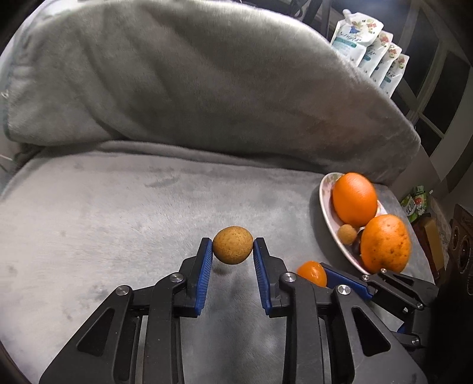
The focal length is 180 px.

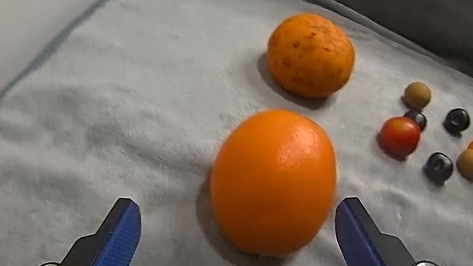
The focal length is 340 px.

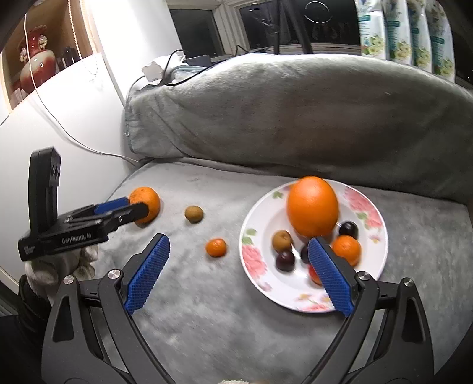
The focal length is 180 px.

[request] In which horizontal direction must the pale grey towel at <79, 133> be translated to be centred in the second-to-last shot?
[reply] right
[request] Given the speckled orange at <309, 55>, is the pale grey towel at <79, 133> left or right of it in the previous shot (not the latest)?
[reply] left
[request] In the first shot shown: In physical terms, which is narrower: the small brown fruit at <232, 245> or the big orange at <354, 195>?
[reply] small brown fruit
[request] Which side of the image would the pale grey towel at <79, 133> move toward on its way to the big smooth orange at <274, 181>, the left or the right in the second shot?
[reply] right
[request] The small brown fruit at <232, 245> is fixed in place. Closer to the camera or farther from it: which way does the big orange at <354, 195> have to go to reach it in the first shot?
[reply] closer
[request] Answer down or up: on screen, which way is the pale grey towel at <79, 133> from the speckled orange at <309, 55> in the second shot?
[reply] down
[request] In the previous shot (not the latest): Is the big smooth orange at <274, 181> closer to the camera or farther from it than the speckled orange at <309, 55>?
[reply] closer
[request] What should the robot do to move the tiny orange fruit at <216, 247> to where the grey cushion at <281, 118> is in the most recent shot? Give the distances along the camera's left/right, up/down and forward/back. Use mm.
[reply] right by 88, up by 174 and forward by 10
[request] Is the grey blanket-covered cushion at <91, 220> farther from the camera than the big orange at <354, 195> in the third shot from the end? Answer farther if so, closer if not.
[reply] closer
